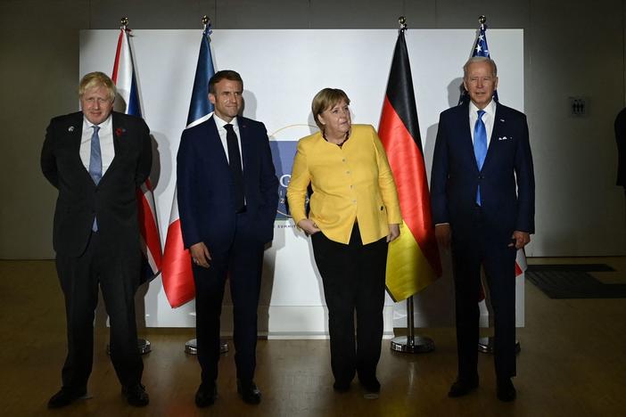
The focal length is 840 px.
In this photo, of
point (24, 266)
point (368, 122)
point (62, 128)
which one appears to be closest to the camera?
point (62, 128)

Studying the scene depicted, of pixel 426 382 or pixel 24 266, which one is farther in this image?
pixel 24 266

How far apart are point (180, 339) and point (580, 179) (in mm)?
5530

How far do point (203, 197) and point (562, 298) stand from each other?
387 cm

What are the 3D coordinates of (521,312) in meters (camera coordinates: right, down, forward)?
(1.33, 0.67, 5.39)

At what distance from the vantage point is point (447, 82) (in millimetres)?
5191

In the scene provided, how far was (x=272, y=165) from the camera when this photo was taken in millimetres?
4102

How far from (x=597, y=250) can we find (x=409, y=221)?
5102 mm

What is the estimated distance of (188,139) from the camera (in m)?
3.96

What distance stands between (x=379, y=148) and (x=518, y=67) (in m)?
1.57

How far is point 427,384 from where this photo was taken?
4.32m

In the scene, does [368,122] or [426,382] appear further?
[368,122]

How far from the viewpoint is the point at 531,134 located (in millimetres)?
9312

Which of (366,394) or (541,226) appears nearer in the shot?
(366,394)

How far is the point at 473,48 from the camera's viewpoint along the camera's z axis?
5.07 metres

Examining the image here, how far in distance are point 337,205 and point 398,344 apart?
142cm

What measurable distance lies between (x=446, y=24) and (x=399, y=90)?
4.35 m

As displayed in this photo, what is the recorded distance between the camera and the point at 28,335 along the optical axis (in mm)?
5543

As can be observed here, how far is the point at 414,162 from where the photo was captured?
489 centimetres

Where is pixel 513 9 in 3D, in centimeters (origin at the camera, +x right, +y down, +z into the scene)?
(217, -216, 913)

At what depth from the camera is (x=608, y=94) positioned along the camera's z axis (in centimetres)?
921

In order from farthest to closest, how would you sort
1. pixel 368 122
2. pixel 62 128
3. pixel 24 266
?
pixel 24 266
pixel 368 122
pixel 62 128

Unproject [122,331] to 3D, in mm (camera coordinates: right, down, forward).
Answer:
(-898, 583, 3967)
